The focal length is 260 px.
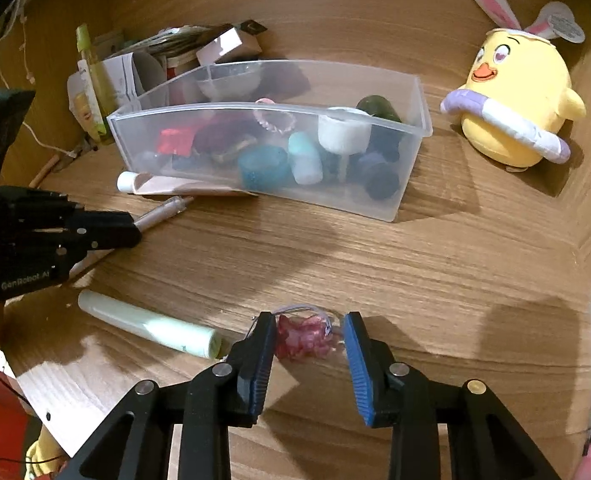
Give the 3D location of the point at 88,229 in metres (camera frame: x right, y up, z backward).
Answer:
(-0.138, 0.010, -0.133)

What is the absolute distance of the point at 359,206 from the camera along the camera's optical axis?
0.174 metres

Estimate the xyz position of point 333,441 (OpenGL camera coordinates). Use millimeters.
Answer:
(16, -88, -89)

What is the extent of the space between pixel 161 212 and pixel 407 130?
0.585ft

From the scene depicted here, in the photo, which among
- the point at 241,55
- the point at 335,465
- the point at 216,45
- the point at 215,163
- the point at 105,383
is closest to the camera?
the point at 335,465

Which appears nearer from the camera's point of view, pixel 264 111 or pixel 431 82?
pixel 264 111

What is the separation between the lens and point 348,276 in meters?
0.148

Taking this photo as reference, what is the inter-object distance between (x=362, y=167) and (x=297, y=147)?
0.041 m

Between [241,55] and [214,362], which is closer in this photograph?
[214,362]

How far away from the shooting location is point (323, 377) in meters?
0.110

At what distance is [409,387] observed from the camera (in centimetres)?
6.2

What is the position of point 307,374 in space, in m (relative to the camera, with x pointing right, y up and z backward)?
(0.005, -0.064, -0.112)

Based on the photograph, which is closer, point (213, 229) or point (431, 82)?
point (213, 229)

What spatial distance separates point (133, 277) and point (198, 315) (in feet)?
0.209

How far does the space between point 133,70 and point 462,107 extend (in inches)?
15.55

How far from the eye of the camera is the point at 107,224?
0.484 feet

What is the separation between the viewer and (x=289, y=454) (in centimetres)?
8.6

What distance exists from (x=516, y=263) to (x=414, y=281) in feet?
0.315

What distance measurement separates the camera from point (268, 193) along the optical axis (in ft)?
0.643

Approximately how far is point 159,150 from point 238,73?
156mm

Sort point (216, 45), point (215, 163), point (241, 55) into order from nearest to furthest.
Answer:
point (215, 163)
point (216, 45)
point (241, 55)

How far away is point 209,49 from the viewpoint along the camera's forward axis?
286 millimetres

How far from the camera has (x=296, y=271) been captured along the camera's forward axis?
0.152 metres
